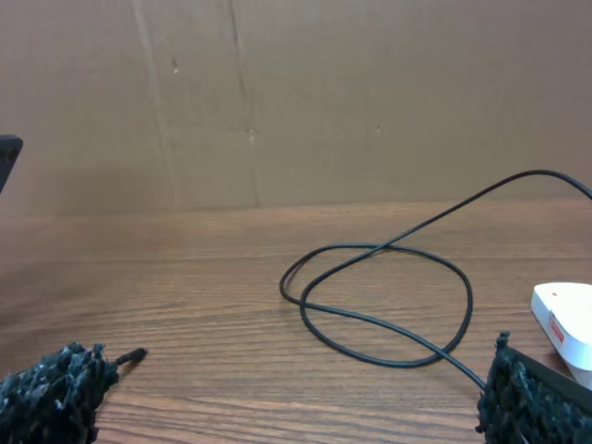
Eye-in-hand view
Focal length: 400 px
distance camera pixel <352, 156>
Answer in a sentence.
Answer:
The picture puts pixel <352, 156> at a depth of 0.610 meters.
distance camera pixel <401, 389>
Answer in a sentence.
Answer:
The picture puts pixel <401, 389> at a depth of 0.309 meters.
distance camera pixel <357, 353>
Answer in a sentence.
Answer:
The picture puts pixel <357, 353> at a depth of 0.346 meters.
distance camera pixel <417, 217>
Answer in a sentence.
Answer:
The picture puts pixel <417, 217> at a depth of 0.567 meters.
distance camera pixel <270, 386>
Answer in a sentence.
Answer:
The picture puts pixel <270, 386> at a depth of 0.324 meters.
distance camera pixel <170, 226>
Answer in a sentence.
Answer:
The picture puts pixel <170, 226> at a depth of 0.625 meters.
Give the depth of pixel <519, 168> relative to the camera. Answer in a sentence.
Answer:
The camera depth at pixel <519, 168> is 0.582 meters.
